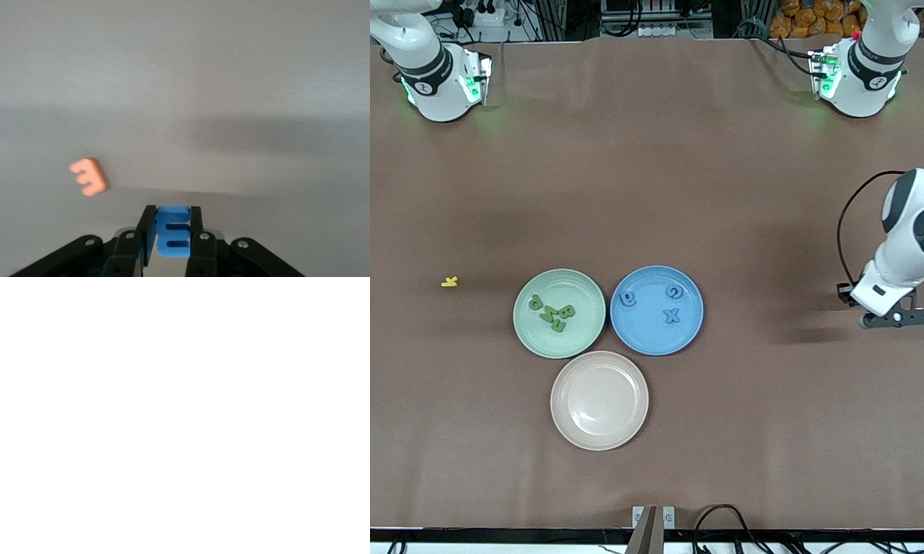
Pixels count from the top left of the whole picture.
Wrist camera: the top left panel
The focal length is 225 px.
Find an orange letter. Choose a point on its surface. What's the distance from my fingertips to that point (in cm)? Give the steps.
Where the fingertips would meet: pixel (172, 225), depth ~ 16.4 cm
Orange letter: pixel (89, 176), depth ~ 19.8 cm
Forward = object depth - fingertip depth = 19.8 - 16.4 = 3.4 cm
Right of the fingertips ~ -7.6 cm
Down from the fingertips ~ -3.0 cm
Straight-line distance = sqrt(forward**2 + right**2 + down**2) = sqrt(3.4**2 + (-7.6)**2 + (-3.0)**2) = 8.8 cm
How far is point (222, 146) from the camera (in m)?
0.193
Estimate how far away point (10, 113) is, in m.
0.203
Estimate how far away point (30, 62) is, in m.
0.196
